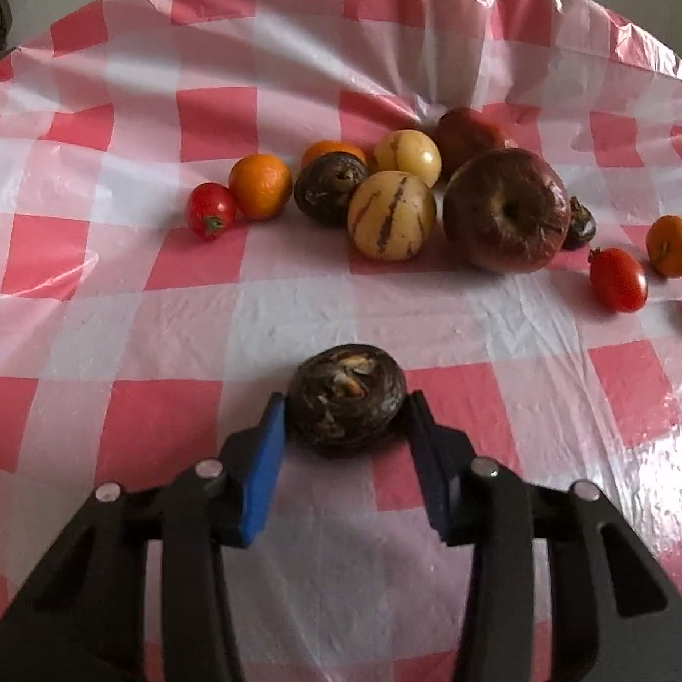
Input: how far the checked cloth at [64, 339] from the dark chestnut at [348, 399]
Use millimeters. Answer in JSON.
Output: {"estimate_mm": 163}
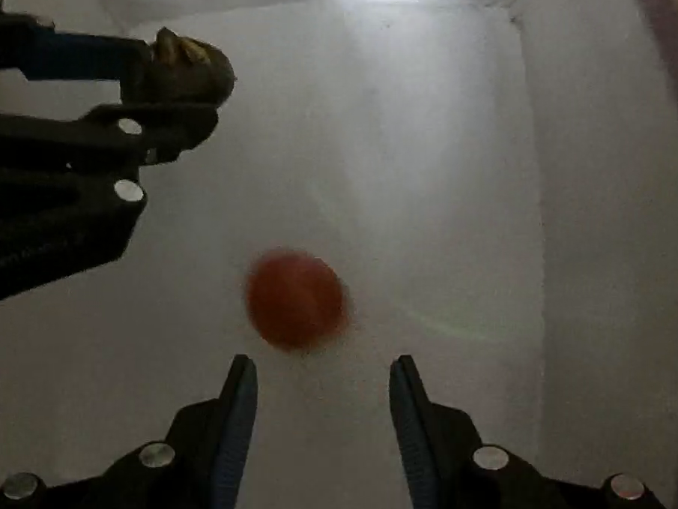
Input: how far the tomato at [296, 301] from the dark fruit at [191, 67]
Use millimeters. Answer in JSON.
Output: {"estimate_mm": 117}
